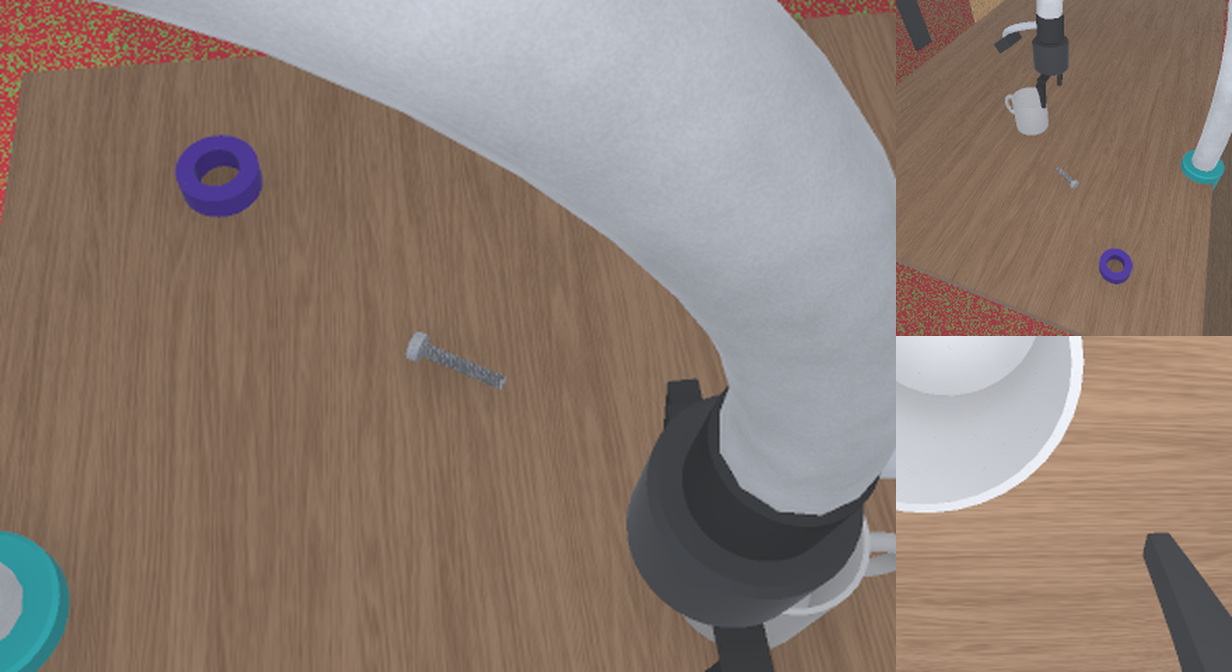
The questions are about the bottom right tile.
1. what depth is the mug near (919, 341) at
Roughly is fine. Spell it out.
One hundred eighty-eight millimetres
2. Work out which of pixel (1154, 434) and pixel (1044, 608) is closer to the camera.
Pixel (1154, 434)
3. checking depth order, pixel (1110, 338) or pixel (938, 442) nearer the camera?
Pixel (938, 442)
